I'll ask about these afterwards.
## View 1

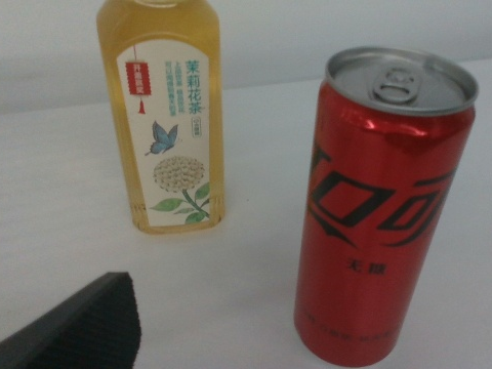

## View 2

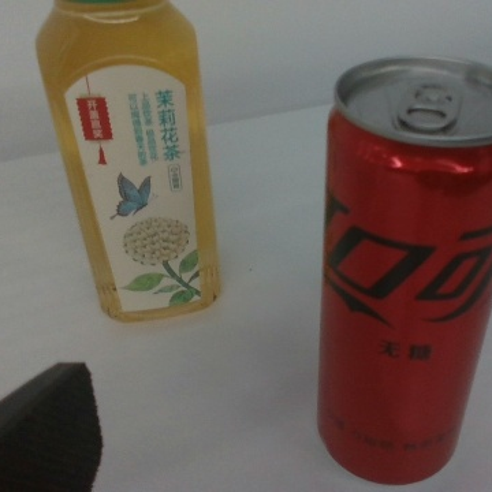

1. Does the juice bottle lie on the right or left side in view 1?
Left
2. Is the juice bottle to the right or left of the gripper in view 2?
Left
